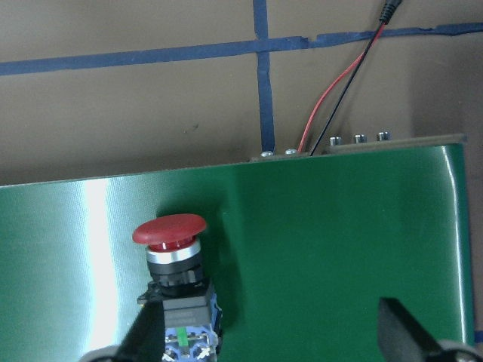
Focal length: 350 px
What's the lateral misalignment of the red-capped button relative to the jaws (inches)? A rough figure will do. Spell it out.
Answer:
left: two inches
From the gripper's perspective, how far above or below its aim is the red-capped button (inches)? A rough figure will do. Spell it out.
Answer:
up: one inch
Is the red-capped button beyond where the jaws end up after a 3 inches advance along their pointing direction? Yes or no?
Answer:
no
